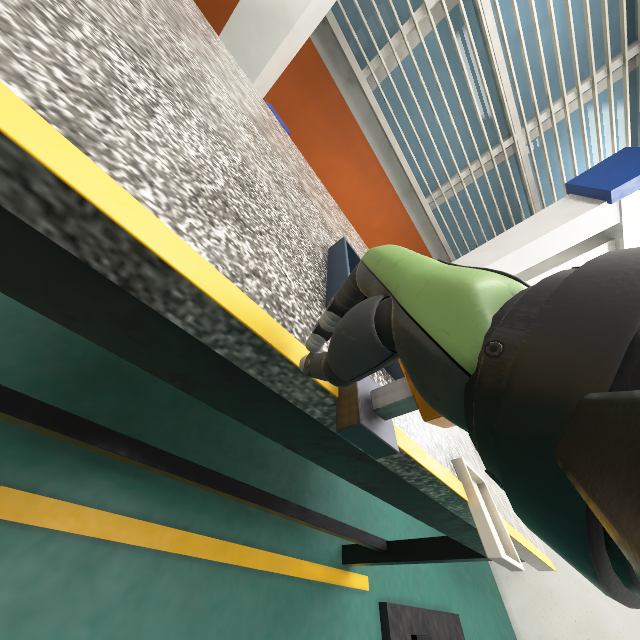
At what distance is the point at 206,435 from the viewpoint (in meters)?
0.937

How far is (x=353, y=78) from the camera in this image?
2.041 metres

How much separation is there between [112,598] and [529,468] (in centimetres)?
102.3

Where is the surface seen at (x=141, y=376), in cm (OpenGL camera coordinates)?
(-66.9, -21.2, -85.9)

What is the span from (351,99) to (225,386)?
2.844 meters

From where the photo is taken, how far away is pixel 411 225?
276.5 cm

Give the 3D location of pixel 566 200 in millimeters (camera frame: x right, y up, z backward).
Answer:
(2248, 1090, -2090)

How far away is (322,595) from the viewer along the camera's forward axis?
3.236 feet

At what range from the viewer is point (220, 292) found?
176 millimetres

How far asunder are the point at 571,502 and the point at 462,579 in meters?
3.229

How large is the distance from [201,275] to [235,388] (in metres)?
0.158

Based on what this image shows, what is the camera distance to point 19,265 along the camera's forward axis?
0.188 m

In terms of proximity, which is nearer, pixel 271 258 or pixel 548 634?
pixel 271 258

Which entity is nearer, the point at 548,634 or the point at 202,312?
the point at 202,312

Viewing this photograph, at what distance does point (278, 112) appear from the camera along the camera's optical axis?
2.203 meters

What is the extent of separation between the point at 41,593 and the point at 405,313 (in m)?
0.983

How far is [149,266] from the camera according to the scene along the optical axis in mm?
160

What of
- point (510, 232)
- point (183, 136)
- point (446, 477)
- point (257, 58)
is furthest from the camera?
point (510, 232)

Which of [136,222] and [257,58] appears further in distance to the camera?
[257,58]

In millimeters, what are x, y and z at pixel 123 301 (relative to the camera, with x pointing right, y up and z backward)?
(-176, 17, -205)

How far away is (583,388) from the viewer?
0.105ft

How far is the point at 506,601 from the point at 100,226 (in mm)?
4388

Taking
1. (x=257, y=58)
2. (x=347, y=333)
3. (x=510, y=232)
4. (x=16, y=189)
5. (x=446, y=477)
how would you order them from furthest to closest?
(x=510, y=232)
(x=257, y=58)
(x=446, y=477)
(x=16, y=189)
(x=347, y=333)
